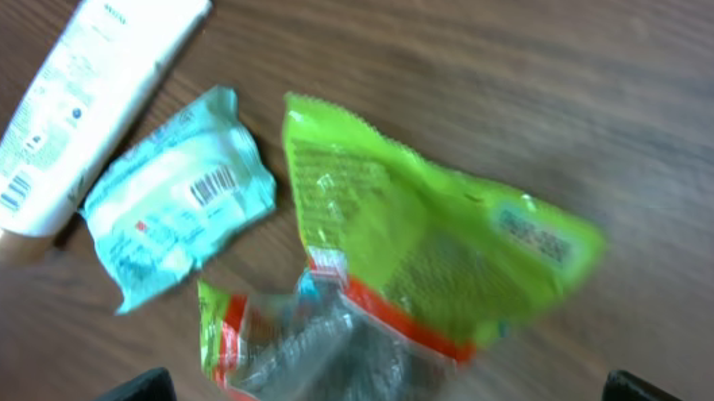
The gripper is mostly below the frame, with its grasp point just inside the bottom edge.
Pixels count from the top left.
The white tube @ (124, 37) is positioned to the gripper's left.
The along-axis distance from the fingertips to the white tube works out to 20.9 centimeters.
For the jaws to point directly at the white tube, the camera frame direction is up.
